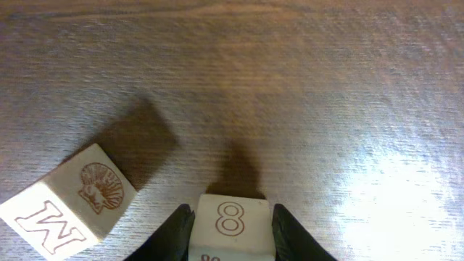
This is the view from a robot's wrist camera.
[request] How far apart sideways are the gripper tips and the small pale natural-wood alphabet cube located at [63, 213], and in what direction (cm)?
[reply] Looks like 5.8cm to the left.
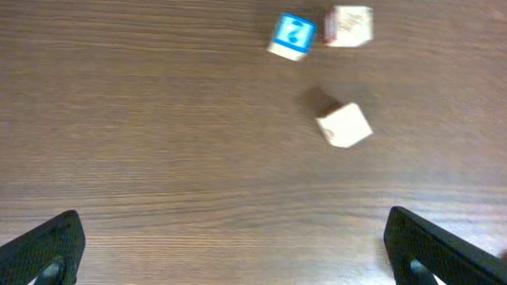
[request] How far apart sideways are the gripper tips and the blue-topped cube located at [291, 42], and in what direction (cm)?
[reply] Looks like 4.9cm to the right.
